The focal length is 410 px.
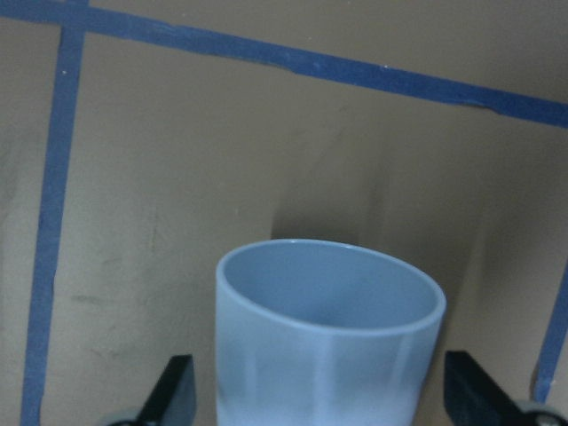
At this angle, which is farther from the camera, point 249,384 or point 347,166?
point 347,166

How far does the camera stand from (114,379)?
19.2 centimetres

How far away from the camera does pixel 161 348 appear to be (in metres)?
0.191

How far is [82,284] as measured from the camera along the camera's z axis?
0.185m

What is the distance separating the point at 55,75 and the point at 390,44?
141 millimetres

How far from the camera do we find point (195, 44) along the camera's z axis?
0.559ft

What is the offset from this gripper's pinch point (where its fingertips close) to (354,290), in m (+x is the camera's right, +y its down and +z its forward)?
(0.017, -0.025, 0.015)

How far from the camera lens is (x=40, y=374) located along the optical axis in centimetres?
19.1

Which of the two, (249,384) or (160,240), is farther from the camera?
(160,240)

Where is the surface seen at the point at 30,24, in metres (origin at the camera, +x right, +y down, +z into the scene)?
(-0.104, -0.078, 0.168)

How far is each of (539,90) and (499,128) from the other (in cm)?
2.3

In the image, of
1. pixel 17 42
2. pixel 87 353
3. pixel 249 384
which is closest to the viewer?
pixel 249 384

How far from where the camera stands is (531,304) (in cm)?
19.2

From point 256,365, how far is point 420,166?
11.1 centimetres

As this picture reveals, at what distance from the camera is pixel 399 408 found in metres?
0.131

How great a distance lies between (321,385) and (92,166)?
131 millimetres

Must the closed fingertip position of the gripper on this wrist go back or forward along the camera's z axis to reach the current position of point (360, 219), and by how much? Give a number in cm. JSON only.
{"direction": "forward", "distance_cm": 2.3}

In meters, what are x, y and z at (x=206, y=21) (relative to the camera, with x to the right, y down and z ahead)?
(-0.032, -0.079, 0.169)

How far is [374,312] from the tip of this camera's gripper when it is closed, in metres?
0.032

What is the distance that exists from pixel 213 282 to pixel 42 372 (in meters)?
0.091

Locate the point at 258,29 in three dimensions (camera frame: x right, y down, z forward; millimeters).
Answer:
(-11, -76, 170)

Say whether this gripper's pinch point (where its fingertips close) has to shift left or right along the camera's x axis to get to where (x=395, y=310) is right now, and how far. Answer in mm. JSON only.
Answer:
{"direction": "right", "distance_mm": 33}

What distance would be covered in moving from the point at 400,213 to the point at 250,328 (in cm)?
9.4

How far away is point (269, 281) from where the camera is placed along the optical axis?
0.171 m

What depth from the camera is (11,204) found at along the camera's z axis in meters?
0.179

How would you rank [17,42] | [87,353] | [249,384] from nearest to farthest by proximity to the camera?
[249,384]
[17,42]
[87,353]
